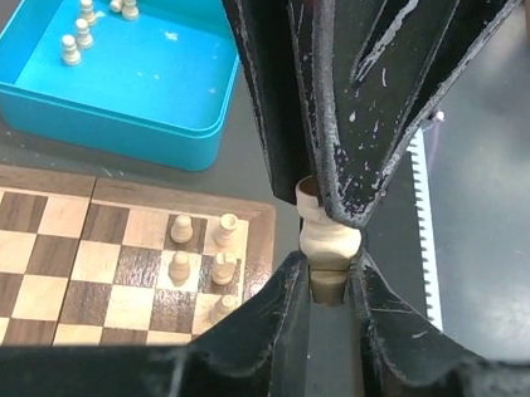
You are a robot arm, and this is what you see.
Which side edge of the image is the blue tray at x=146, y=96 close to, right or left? left
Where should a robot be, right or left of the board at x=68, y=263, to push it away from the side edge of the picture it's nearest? left
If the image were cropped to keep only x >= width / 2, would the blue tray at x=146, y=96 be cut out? yes
